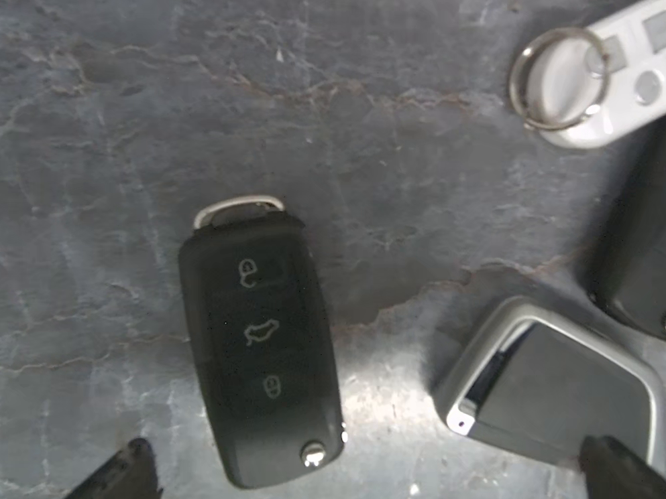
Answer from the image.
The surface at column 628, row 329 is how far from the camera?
0.143 m
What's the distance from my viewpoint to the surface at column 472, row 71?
0.121 m
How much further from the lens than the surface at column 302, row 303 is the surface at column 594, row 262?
0.022 m
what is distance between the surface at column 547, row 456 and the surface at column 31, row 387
0.143 m
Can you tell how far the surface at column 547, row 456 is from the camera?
0.132 m
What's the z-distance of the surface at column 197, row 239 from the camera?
0.112 m
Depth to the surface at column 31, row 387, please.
0.128 m
